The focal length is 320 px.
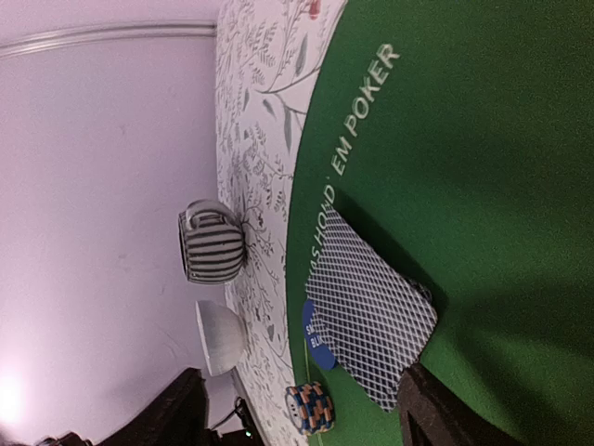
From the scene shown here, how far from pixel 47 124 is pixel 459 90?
65.0cm

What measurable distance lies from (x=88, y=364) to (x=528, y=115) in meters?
0.82

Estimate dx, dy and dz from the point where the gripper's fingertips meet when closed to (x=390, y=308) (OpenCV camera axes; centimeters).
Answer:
(3.6, -1.7, 2.9)

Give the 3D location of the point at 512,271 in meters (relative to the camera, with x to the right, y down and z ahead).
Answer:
(0.060, 0.014, 0.075)

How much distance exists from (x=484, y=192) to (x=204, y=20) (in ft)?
1.98

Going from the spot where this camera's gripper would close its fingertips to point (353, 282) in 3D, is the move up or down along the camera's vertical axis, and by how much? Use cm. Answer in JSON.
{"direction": "up", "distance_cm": 2.3}

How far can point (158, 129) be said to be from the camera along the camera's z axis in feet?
1.77

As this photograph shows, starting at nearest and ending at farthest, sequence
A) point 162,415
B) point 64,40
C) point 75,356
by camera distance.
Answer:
point 162,415 < point 64,40 < point 75,356

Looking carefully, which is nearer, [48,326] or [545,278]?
[545,278]

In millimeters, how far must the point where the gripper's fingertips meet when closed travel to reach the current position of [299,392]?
128

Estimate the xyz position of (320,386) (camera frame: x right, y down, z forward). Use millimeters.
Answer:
(15, 117, 202)

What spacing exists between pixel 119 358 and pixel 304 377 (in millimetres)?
570

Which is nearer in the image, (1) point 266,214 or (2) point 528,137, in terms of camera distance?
(2) point 528,137

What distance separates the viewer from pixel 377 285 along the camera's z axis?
129 millimetres

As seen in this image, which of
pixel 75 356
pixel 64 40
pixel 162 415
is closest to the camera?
pixel 162 415

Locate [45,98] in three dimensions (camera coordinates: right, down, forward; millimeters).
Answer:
(-477, -232, 433)

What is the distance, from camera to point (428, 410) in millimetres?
66

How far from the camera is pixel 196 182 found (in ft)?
1.93

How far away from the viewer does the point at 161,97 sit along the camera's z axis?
20.76 inches

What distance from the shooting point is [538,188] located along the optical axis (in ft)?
0.21

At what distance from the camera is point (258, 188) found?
0.31 m

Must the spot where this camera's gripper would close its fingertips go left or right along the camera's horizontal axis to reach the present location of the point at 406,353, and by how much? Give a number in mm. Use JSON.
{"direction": "right", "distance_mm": 42}

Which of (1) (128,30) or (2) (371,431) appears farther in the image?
(1) (128,30)

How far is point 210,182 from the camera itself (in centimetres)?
59.9

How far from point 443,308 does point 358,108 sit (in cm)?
9.3

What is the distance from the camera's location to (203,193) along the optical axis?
599mm

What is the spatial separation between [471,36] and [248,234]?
0.32m
